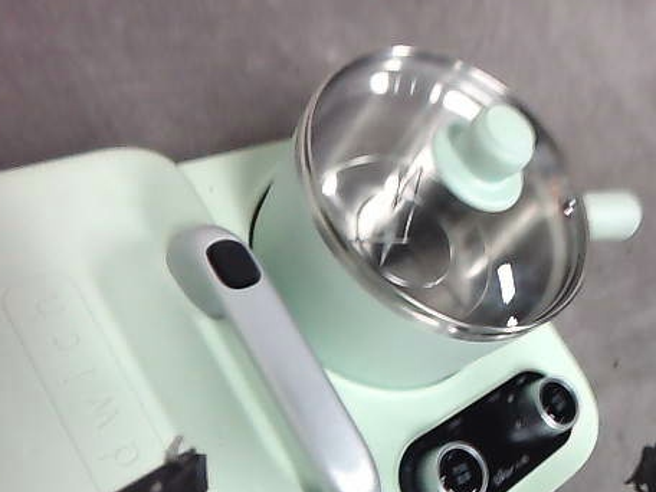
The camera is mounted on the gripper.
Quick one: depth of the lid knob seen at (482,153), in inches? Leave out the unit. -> 11.1
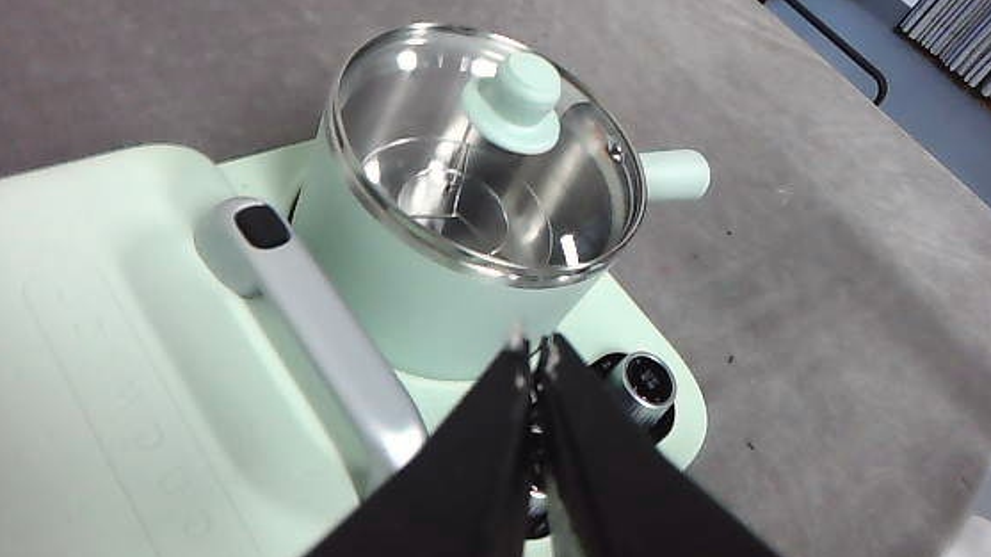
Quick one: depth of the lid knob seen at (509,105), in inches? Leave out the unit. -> 13.9
